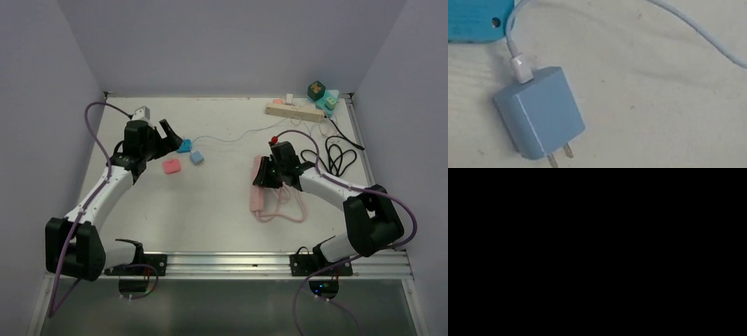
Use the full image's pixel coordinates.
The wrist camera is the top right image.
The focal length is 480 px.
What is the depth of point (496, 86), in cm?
29.3
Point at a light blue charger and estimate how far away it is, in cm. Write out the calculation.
Position in the image: (538, 109)
Edge pixels: (511, 137), (575, 104)
Size in the image = sqrt((575 - 511)**2 + (137 - 104)**2) = 72 px
Actual size ~ 4.3 cm
Depth = focal length * actual size / size in the image = 480 * 4.3 / 72 = 28.7 cm
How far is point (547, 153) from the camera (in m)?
0.28
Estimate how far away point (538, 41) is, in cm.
30.7
